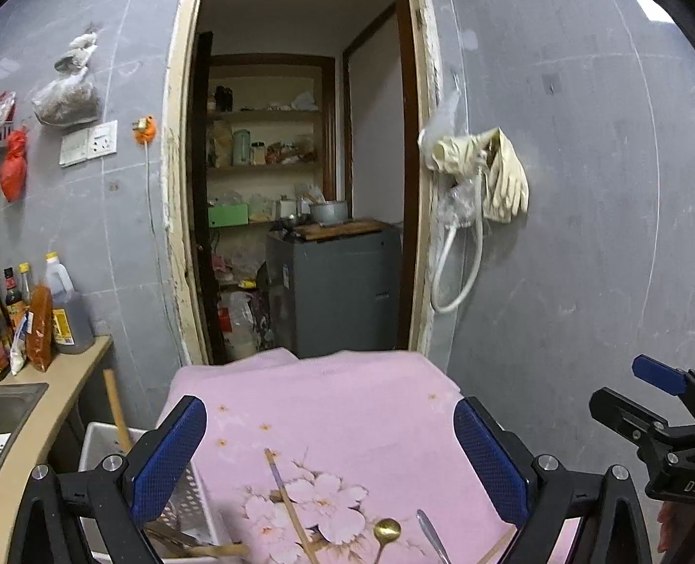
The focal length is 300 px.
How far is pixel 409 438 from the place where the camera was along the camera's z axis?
37.2cm

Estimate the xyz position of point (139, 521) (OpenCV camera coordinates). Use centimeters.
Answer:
(-5.2, 5.9, 4.4)

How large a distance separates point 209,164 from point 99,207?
1.30 meters

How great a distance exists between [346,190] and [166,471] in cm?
194.2

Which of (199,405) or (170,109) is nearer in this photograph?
(199,405)

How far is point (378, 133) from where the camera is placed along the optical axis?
4.669ft

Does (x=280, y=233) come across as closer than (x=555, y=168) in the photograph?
No

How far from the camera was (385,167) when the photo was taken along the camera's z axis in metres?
1.42

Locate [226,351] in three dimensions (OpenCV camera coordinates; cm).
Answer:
(-69.2, 38.8, 159.8)

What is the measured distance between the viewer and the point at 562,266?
0.59 m

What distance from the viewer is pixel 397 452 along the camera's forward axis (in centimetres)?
34.7

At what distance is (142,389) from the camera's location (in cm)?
67.1

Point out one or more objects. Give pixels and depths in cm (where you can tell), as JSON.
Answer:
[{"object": "gold spoon", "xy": [381, 549], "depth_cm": 21.0}, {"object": "silver spoon", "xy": [435, 542], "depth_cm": 21.3}, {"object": "white perforated plastic basket", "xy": [198, 506]}, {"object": "pink cloth", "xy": [360, 413], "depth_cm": 42.0}]

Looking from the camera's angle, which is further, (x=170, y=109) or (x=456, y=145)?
(x=456, y=145)

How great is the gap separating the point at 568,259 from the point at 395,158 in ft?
3.08

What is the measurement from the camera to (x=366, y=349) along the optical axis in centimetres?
135.8

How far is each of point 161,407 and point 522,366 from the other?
3.402 feet

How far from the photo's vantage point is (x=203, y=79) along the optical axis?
122.3 cm
